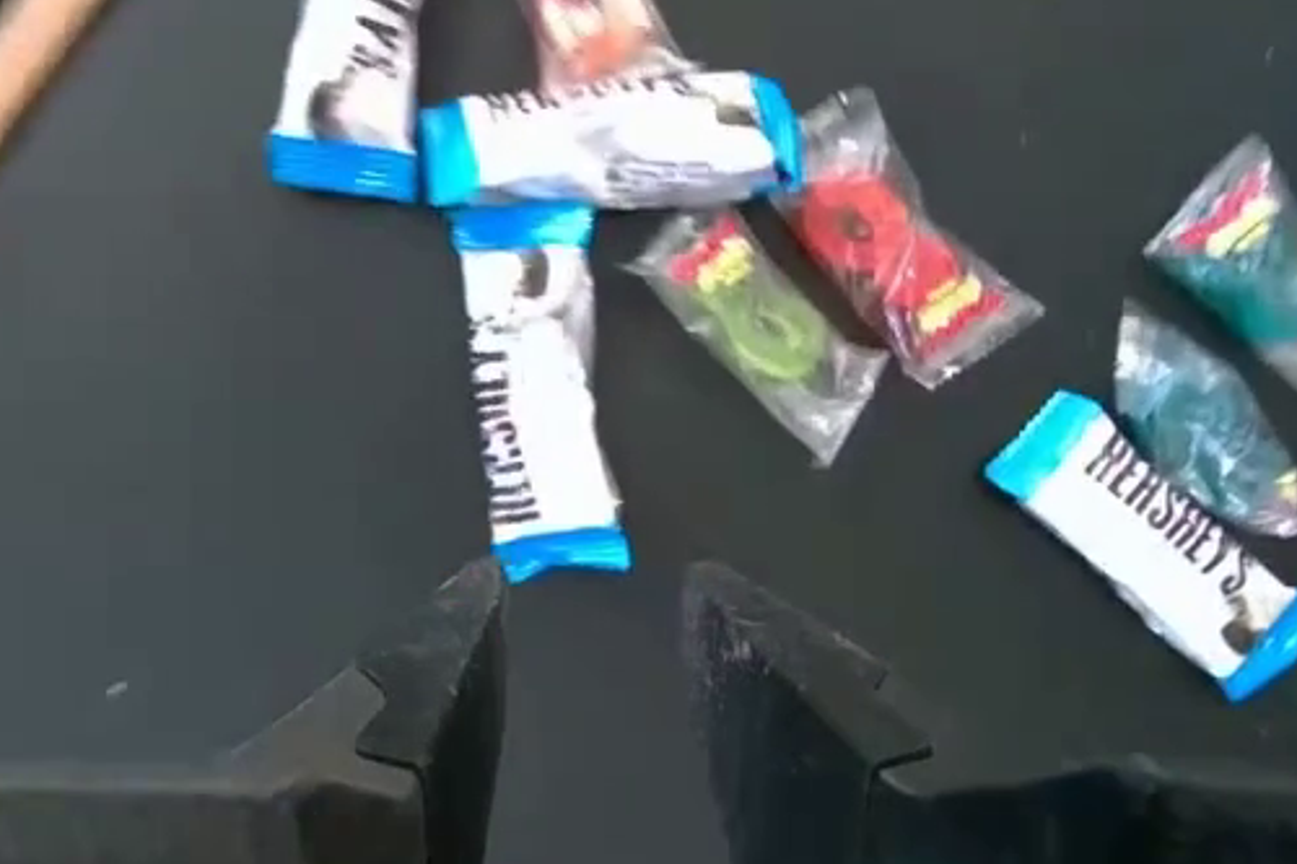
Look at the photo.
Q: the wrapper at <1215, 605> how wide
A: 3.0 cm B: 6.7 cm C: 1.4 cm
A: A
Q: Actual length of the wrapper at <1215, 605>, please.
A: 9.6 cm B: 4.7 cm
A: A
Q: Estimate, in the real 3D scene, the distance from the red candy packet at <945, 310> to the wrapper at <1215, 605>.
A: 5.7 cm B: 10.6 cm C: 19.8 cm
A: B
